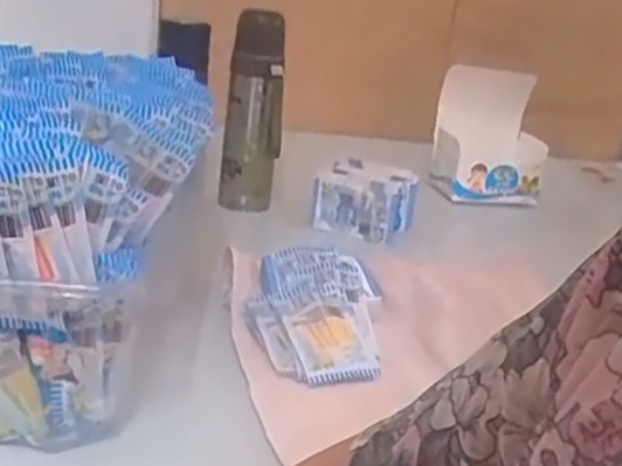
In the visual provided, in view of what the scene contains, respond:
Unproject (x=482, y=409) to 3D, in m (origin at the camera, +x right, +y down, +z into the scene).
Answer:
(0.061, 0.063, 0.290)

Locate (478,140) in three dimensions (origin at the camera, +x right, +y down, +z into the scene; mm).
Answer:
(246, -135, 1194)

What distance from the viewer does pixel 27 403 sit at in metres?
0.523

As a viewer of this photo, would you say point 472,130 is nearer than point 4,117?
No

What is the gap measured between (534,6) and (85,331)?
1338 mm

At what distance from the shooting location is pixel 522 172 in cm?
118.6

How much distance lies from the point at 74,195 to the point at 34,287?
59 millimetres

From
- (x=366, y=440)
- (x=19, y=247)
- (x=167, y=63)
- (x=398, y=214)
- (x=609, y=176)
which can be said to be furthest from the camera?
(x=609, y=176)

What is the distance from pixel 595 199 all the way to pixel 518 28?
37.0 centimetres

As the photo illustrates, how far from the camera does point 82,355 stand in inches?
20.25

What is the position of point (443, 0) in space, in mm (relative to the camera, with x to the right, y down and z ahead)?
(240, -422, 1476)

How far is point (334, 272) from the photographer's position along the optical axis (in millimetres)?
761

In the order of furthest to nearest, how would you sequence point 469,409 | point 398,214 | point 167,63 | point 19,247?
point 398,214
point 167,63
point 19,247
point 469,409

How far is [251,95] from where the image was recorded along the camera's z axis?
1.015m

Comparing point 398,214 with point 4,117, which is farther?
point 398,214

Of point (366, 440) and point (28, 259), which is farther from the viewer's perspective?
point (28, 259)

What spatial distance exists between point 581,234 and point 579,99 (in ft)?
1.175

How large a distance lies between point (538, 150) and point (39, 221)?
35.48 inches

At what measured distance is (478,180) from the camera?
1182 mm

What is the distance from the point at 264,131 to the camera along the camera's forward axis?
1006 mm

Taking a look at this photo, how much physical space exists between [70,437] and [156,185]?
0.187 metres

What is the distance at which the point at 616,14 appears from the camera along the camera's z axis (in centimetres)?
168.4

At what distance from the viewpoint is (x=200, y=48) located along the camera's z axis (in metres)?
0.970
